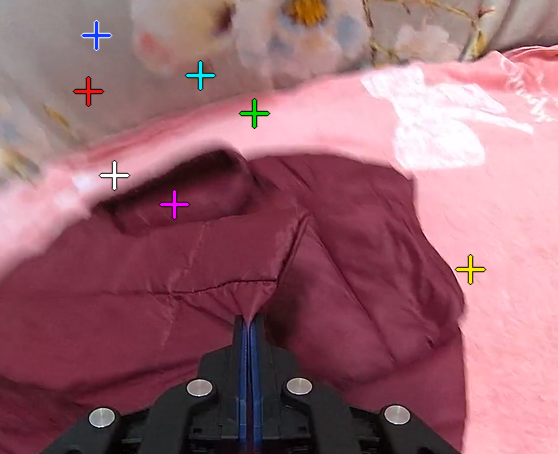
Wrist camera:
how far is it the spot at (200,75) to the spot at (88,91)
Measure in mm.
203 millimetres
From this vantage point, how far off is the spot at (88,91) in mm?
436 millimetres
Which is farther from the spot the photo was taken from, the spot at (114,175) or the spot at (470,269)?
the spot at (114,175)
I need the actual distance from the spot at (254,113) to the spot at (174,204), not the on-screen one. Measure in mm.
222 millimetres
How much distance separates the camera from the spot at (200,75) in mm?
454 millimetres
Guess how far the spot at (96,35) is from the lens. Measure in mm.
352 millimetres
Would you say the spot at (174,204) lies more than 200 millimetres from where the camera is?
yes
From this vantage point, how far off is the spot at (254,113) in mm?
473 millimetres
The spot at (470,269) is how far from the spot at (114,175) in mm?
543 millimetres
